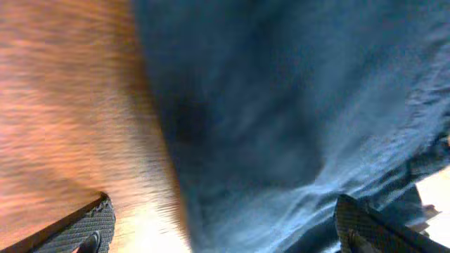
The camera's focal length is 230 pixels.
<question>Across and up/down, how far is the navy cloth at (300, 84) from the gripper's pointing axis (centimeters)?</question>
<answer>Right by 3.8 centimeters, up by 4.1 centimeters.</answer>
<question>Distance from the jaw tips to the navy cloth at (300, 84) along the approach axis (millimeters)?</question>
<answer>40 millimeters.</answer>
